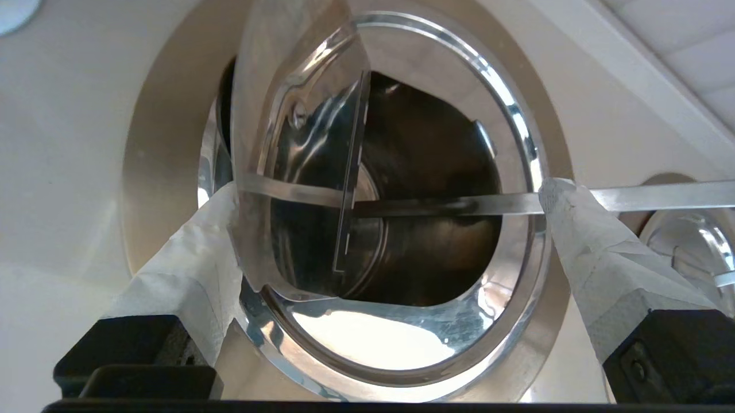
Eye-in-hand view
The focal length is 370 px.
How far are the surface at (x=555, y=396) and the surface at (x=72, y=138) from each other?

37.4 centimeters

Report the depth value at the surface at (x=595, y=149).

34.8 centimeters

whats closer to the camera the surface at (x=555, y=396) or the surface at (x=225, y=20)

The surface at (x=225, y=20)

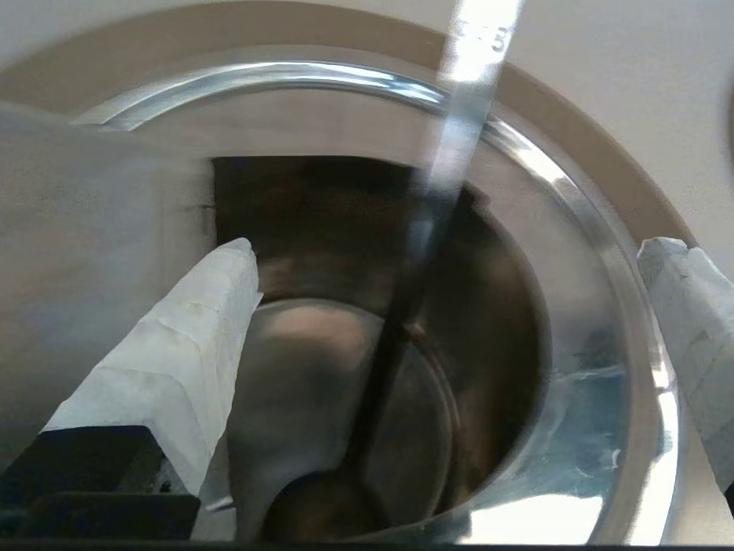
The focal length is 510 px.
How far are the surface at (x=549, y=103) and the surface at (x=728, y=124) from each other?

11.8 centimeters

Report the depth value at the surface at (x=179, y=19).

23.0 centimeters

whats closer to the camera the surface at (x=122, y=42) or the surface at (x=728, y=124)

The surface at (x=122, y=42)

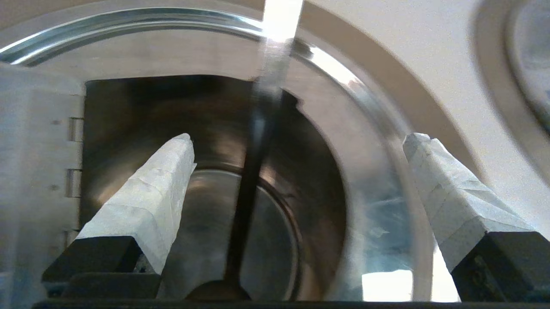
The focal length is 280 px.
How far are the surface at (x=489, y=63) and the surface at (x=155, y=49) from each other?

25.7 centimeters

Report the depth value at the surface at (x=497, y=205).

6.3 centimeters

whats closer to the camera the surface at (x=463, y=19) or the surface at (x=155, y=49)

The surface at (x=155, y=49)

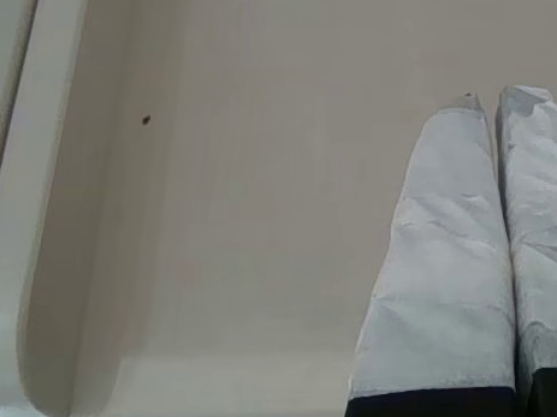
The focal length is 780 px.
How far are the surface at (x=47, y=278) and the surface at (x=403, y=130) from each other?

12.9 centimeters

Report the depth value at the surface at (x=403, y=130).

28.0 centimeters

